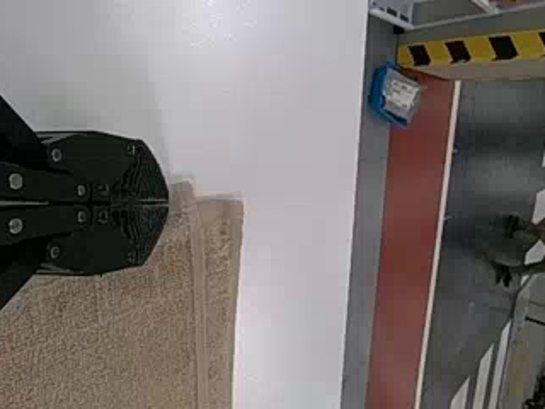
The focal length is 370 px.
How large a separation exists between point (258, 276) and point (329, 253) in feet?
0.286

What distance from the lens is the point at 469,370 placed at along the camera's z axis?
4.190 meters

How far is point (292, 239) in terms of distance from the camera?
0.327 meters

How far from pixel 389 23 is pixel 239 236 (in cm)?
183.0

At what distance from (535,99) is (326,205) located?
5160 millimetres

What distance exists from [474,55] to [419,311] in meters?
1.877

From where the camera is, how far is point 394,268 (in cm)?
228.8

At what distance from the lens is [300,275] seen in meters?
0.342

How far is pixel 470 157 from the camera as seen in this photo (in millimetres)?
2960

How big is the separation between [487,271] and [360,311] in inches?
109.21

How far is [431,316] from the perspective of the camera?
2.940m

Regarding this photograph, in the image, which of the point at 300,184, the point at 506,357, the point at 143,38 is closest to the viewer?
the point at 143,38

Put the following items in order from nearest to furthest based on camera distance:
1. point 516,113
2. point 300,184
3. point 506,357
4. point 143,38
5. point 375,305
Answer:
point 143,38 < point 300,184 < point 375,305 < point 516,113 < point 506,357

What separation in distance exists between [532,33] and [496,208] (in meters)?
2.845

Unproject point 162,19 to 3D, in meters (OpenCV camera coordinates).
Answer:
(-0.066, -0.111, 0.224)

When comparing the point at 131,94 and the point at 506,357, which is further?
the point at 506,357

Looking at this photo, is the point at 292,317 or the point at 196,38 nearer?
the point at 196,38

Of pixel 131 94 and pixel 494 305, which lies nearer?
pixel 131 94

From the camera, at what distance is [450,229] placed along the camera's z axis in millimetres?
2905

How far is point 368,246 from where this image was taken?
1995 millimetres

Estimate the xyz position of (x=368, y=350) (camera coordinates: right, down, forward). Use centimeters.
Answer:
(58.5, 88.5, 220.9)

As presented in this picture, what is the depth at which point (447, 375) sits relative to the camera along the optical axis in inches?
139.15

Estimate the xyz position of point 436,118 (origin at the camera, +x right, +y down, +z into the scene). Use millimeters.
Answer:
(1076, -563, 2352)
